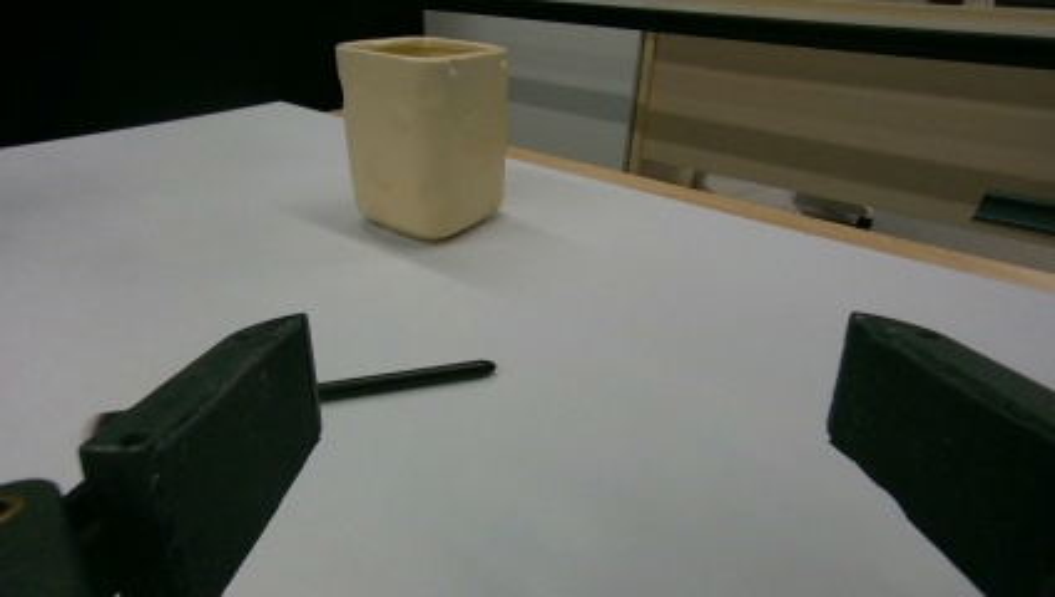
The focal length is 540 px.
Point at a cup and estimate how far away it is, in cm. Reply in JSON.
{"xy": [424, 83], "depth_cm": 28.4}
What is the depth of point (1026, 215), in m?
1.100
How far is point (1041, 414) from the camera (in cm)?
6.1
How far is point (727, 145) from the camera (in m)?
1.392
